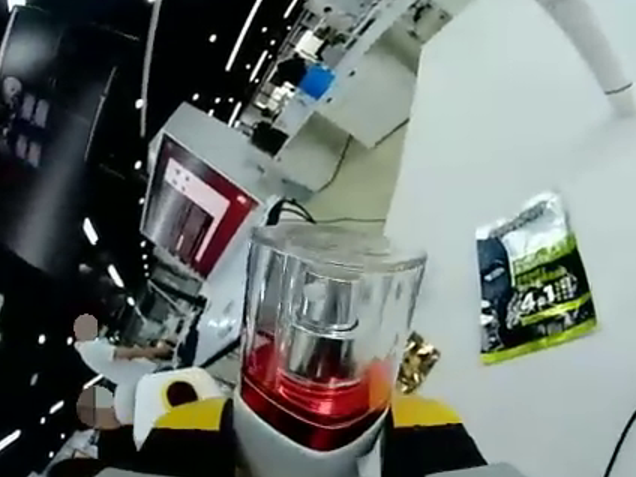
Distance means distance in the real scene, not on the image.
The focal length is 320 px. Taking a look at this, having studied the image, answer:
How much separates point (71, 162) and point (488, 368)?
28.25 inches

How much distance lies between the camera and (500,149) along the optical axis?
14.39 inches

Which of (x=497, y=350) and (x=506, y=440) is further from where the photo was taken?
(x=497, y=350)

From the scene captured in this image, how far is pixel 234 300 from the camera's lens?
1.513 ft

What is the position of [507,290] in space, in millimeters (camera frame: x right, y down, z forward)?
(181, 46, 260)

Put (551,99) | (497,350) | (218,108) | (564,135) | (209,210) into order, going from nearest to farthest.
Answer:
(497,350)
(564,135)
(551,99)
(209,210)
(218,108)

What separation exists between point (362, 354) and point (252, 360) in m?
0.030

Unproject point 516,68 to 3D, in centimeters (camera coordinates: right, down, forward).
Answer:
(32.8, -28.7, 39.3)

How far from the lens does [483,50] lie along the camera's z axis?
1.706 ft

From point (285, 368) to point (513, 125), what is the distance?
43.9cm

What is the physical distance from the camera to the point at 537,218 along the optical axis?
0.263 metres

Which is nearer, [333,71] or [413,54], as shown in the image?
[413,54]

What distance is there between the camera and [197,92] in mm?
4870

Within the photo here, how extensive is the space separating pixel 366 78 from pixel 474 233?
2.574m

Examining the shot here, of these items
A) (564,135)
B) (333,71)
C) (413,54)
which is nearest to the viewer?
(564,135)

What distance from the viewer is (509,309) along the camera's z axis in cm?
24.7

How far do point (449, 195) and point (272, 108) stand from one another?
564.2 centimetres

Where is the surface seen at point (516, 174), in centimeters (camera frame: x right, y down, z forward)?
(23.5, -7.9, 31.9)

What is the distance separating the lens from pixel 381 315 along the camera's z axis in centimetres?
7.5

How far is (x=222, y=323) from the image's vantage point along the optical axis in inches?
18.54

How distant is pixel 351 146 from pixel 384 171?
142.1 cm

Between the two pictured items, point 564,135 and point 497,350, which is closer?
point 497,350

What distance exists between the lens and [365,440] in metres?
0.079
